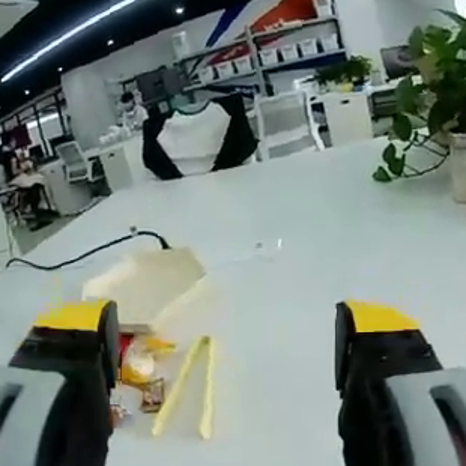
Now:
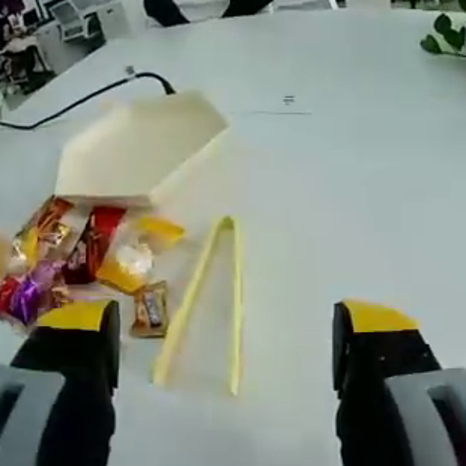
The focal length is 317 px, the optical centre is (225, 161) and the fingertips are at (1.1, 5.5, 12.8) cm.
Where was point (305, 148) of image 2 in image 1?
[266, 284]
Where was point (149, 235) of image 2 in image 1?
[151, 349]
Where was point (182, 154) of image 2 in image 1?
[173, 294]
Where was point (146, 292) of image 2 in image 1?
[150, 385]
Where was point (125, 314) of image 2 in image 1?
[134, 398]
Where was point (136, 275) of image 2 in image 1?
[142, 374]
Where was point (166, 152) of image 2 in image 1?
[161, 293]
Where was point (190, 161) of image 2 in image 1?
[179, 300]
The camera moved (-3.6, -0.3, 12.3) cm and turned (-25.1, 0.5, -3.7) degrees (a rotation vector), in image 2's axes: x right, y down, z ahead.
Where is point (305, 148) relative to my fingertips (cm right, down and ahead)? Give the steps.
Same point in image 1: (266, 284)
Lens distortion: small
Corrected for the turn = (266, 284) rotated by (25.1, -0.5, 3.7) degrees = (257, 142)
Parallax in x = 257 - 305 = -48 px
Pixels from centre = 257 - 225 = 32 px
Depth = (focal length * move right - pixels from centre * move ahead) / parallax = (317 * (-3.6) - 32 * 12.3) / (-48) = (-1141.2 - 393.6) / (-48) = -1534.8 / (-48) = 32.0 cm
Right of the camera ≈ 8.3 cm
Down from the camera ≈ -1.4 cm
Offset = (right, down, depth) - fingertips = (8.3, -1.4, 32.0) - (1.1, 5.5, 12.8) = (7.2, -6.9, 19.2) cm
Would the fingertips close on that exact spot? no
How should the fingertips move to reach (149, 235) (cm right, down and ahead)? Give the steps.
Same point in image 1: (151, 349)
Lens distortion: too large to triangulate
Depth ≈ 24.9 cm
Right of the camera ≈ -6.2 cm
Down from the camera ≈ 6.0 cm
Offset = (right, down, depth) - fingertips = (-6.2, 6.0, 24.9) - (1.1, 5.5, 12.8) = (-7.3, 0.5, 12.1) cm
Would the fingertips close on that exact spot? no
